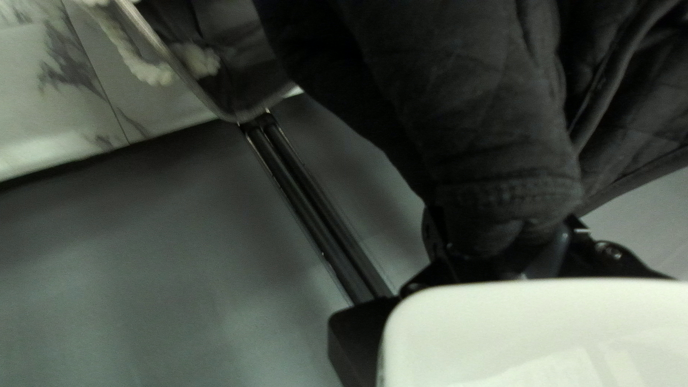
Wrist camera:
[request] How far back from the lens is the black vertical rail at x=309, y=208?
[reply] 43.6 cm.
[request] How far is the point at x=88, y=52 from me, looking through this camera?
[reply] 35.1 cm.
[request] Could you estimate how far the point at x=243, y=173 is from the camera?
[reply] 45.9 cm.
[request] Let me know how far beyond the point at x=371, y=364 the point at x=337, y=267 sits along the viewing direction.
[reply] 30.7 cm.
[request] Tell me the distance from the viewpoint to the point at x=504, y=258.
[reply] 11.1 cm.
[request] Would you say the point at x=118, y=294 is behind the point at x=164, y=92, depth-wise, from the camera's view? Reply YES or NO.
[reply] NO.
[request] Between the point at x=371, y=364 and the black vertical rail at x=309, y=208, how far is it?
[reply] 35.0 cm.
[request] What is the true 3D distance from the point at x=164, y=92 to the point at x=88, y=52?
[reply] 8.2 cm.
